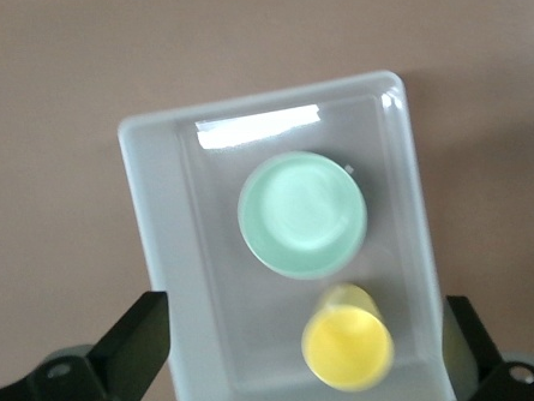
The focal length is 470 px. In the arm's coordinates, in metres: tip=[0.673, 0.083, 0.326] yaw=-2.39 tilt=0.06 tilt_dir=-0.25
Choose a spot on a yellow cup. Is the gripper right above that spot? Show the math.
Yellow cup: at (348, 349)
Where the gripper would land: (338, 193)
Error right in the image ≈ 0.008 m
Error up in the image ≈ -0.136 m
Image right, in the arm's axes = (cos(yaw), sin(yaw)) = (cos(-2.39), sin(-2.39)) = (-0.731, -0.683)
Image up, in the arm's axes = (-sin(yaw), cos(yaw)) = (0.683, -0.731)
Move = error right × image right + error up × image up = 0.008 × (-0.731, -0.683) + (-0.136) × (0.683, -0.731) = (-0.099, 0.094) m
Goal = tip + move = (0.673, 0.083) + (-0.099, 0.094) = (0.574, 0.177) m
Length of the move = √((-0.099)² + 0.094²) = 0.137 m
Lined up (within 0.02 m)? 0.137 ≥ 0.02, so no
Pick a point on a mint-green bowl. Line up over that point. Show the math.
Mint-green bowl: at (300, 207)
Where the gripper would land: (338, 193)
Error right in the image ≈ -0.041 m
Error up in the image ≈ -0.014 m
Image right, in the arm's axes = (cos(yaw), sin(yaw)) = (cos(-2.39), sin(-2.39)) = (-0.731, -0.683)
Image up, in the arm's axes = (-sin(yaw), cos(yaw)) = (0.683, -0.731)
Move = error right × image right + error up × image up = -0.041 × (-0.731, -0.683) + (-0.014) × (0.683, -0.731) = (0.020, 0.038) m
Goal = tip + move = (0.673, 0.083) + (0.020, 0.038) = (0.693, 0.121) m
Length of the move = √(0.020² + 0.038²) = 0.043 m
Lined up before the move (within 0.02 m)? 0.043 ≥ 0.02, so no
